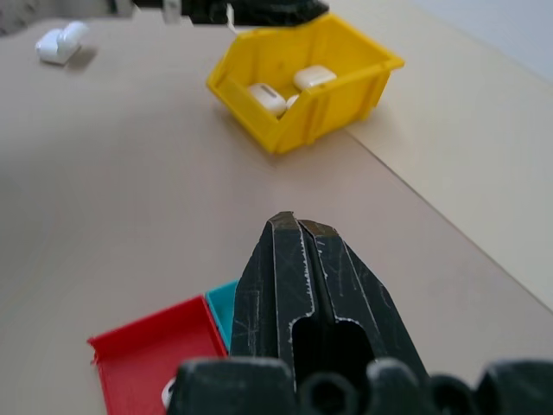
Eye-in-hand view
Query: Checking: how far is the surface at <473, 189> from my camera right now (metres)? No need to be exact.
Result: about 0.37 metres
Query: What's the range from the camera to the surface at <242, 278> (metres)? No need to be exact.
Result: about 0.07 metres
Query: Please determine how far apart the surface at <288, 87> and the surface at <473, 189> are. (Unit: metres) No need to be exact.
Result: about 0.24 metres
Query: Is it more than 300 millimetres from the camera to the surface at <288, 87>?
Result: yes
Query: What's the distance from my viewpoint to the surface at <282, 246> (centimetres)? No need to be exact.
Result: about 7 centimetres
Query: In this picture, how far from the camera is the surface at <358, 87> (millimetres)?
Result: about 344 millimetres
